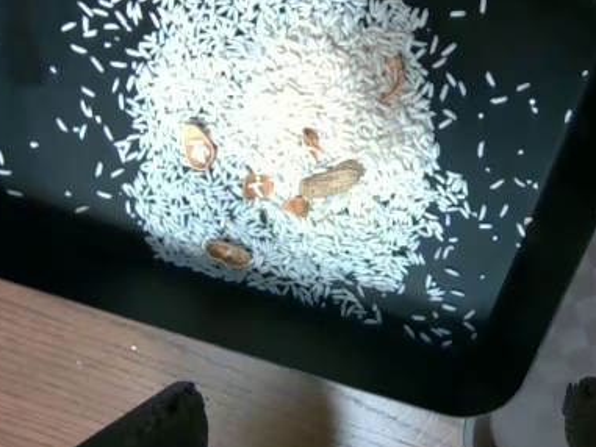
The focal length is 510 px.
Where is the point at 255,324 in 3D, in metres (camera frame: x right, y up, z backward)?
(-0.017, -0.044, -0.225)

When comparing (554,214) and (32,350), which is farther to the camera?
(32,350)

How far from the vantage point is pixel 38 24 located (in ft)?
0.750

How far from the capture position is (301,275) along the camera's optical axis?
0.772 ft

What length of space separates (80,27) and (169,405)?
18.7 cm

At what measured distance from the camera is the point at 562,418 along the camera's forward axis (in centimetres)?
23.1

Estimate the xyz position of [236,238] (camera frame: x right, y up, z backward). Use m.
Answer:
(-0.026, -0.007, -0.236)

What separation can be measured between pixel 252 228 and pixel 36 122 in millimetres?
103

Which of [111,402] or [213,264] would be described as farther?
[111,402]

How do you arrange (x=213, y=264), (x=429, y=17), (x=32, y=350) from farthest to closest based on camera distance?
1. (x=32, y=350)
2. (x=213, y=264)
3. (x=429, y=17)

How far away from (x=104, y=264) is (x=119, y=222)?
2.0cm

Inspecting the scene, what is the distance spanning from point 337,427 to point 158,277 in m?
0.115

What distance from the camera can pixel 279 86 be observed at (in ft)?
0.700

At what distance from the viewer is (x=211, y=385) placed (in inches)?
10.36

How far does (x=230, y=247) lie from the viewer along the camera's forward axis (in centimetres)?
23.8

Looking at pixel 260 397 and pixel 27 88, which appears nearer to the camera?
pixel 27 88

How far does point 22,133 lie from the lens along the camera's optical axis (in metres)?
0.243

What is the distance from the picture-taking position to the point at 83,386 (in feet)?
0.908

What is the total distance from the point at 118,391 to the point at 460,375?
0.566 ft

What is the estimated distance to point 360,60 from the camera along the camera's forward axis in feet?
0.671

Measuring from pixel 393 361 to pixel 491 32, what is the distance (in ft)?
0.476

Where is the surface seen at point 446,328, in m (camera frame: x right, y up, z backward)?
(0.069, -0.049, -0.230)

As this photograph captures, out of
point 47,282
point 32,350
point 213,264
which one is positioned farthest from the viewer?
point 32,350
